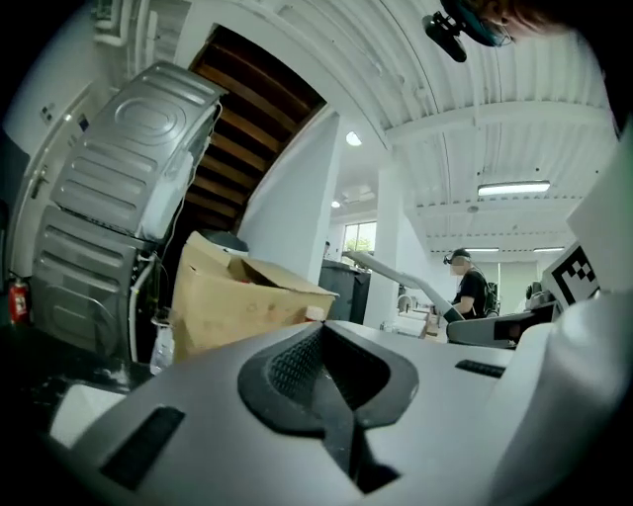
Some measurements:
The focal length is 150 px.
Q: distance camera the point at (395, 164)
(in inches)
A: 61.7 inches.
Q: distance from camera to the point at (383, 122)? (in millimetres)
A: 1308 millimetres.
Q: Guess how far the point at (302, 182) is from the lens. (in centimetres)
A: 118.5 centimetres.
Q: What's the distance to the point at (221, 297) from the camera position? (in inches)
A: 13.0 inches.
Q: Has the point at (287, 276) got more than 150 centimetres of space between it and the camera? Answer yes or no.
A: No.
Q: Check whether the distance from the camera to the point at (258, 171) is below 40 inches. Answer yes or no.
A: No.
